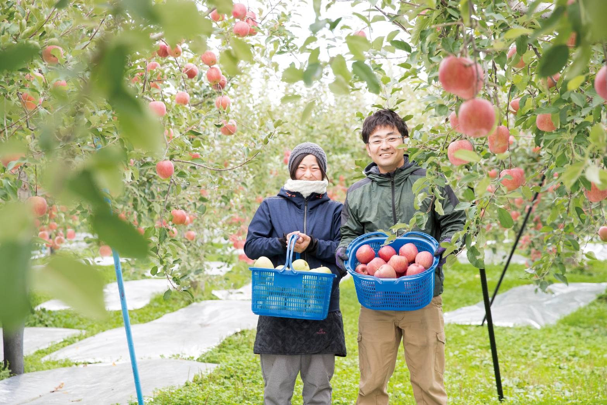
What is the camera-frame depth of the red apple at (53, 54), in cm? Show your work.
Edge pixels: (41, 54), (63, 54)
Actual size across the line of sight: about 7.9 cm
Size in the image = 63 - 41 = 22 px
Focal length: about 500 px
Depth = focal length * actual size / size in the image = 500 * 7.9 / 22 = 179.5 cm
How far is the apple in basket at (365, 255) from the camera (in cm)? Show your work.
Edge pixels: (357, 260), (371, 247)
Actual size across the line of sight: about 7.6 cm
Size in the image = sqrt((371 - 357)^2 + (260 - 247)^2) = 19 px
Depth = focal length * actual size / size in the image = 500 * 7.6 / 19 = 200.0 cm
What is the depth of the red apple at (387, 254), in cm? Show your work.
Edge pixels: (380, 257), (392, 247)
Actual size across the line of sight: about 6.5 cm
Size in the image = sqrt((392 - 380)^2 + (257 - 247)^2) = 16 px
Depth = focal length * actual size / size in the image = 500 * 6.5 / 16 = 203.1 cm
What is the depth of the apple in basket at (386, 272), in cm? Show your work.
Edge pixels: (374, 274), (396, 274)
Actual size across the line of sight: about 8.4 cm
Size in the image = 396 - 374 = 22 px
Depth = focal length * actual size / size in the image = 500 * 8.4 / 22 = 190.9 cm
